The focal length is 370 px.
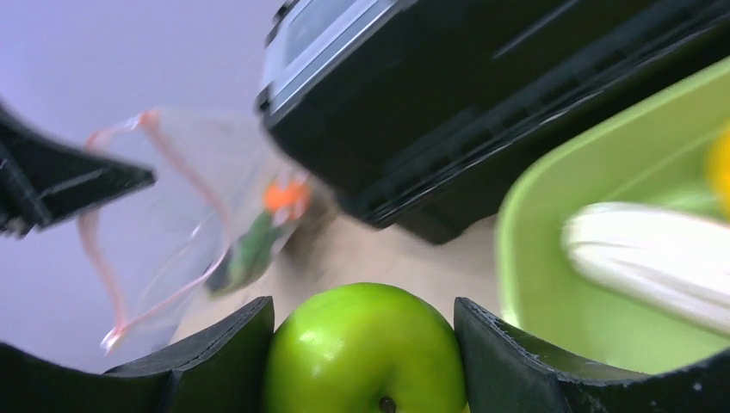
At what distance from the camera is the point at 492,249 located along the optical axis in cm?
33.1

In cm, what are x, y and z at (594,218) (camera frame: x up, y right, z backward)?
(-0.5, 14.2, -23.7)

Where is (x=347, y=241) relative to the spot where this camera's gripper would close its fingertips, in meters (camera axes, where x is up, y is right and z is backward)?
(-0.002, -0.028, -0.323)

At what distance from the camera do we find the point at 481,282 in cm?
32.5

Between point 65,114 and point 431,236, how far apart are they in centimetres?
59.2

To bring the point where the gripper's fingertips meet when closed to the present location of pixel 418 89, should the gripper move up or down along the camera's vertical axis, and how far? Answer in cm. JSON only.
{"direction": "up", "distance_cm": 10.9}

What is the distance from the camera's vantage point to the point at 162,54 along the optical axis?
629 mm

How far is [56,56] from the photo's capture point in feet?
1.794

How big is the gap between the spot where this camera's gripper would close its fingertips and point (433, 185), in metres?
0.133

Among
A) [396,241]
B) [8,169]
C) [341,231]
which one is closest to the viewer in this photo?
[8,169]

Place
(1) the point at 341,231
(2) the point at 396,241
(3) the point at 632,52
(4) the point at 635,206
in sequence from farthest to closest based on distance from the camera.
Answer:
(1) the point at 341,231
(2) the point at 396,241
(4) the point at 635,206
(3) the point at 632,52

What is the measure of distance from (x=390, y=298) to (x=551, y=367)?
0.217 ft

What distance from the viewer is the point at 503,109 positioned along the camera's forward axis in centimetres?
22.9

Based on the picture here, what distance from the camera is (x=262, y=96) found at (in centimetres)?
27.2

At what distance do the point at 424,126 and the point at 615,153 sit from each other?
0.121 metres

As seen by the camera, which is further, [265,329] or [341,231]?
[341,231]

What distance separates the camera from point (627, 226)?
0.224 metres

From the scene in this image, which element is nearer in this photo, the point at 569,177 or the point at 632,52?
the point at 632,52

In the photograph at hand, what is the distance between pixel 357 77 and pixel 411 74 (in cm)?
3.2

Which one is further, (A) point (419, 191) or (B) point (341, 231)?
(B) point (341, 231)

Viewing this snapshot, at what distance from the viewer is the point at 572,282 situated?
0.256m

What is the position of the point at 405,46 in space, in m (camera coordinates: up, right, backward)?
(0.091, 0.018, -0.205)

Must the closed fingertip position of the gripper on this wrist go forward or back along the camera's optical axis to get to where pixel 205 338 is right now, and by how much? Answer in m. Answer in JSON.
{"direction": "back", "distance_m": 0.052}

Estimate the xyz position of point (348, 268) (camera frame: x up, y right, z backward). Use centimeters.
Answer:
(-6.8, -2.8, -44.8)

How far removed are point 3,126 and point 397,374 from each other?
0.314m

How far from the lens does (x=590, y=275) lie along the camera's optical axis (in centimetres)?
24.2

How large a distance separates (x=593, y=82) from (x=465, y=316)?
16.5cm
